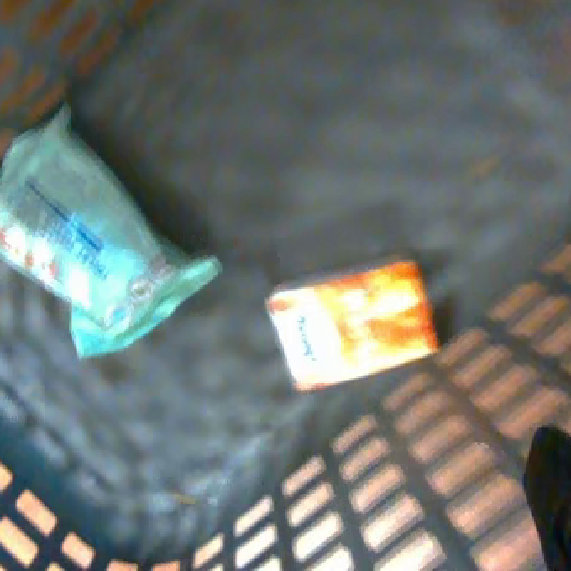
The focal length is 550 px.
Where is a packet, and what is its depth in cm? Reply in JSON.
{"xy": [52, 217], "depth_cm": 25.8}
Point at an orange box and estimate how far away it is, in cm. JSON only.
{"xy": [351, 318], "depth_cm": 28.0}
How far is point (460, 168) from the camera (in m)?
0.288
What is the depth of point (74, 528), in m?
0.316
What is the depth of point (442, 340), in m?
0.299
